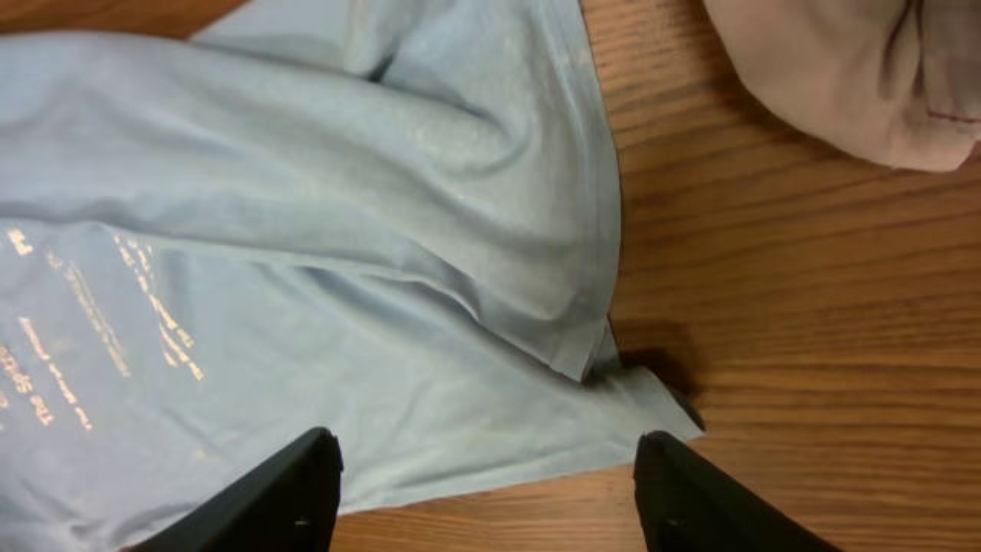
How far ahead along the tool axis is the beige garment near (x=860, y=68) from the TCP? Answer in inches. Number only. 3.1
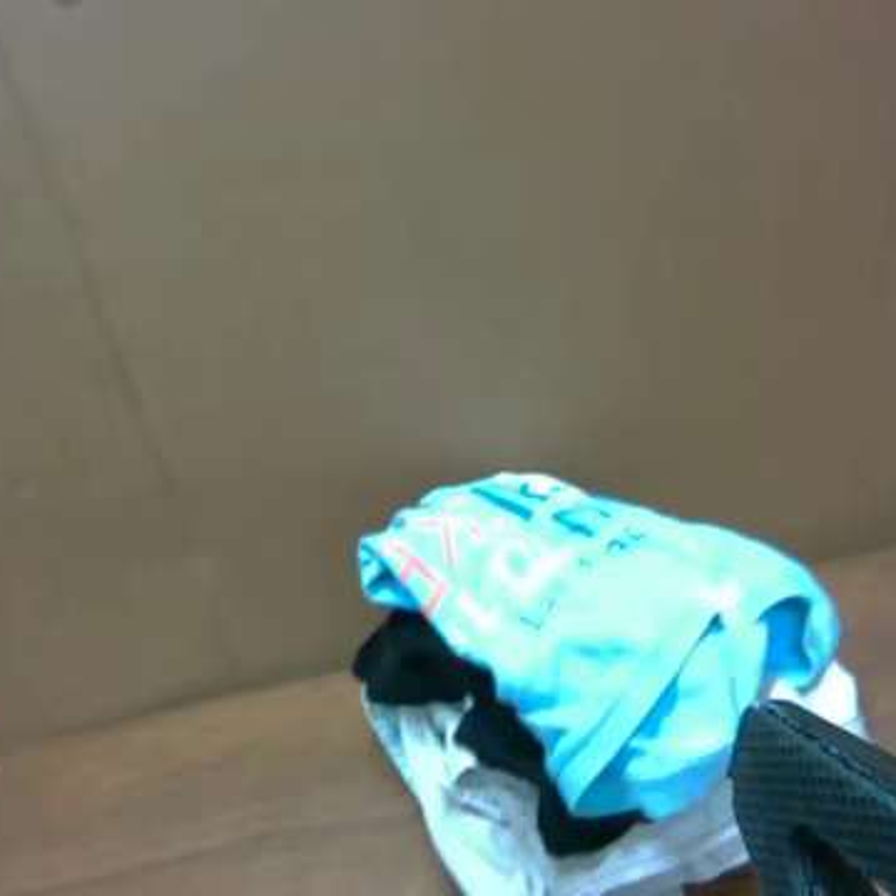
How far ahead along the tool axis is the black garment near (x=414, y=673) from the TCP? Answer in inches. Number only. 13.5
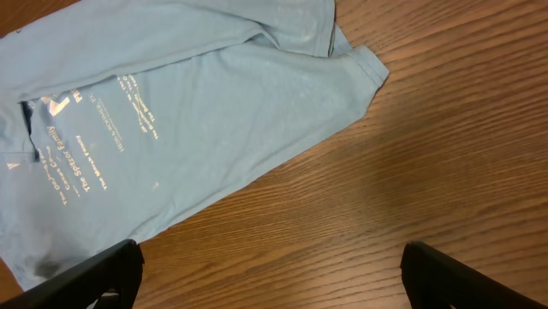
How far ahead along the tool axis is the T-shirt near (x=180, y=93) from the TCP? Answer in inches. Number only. 10.1
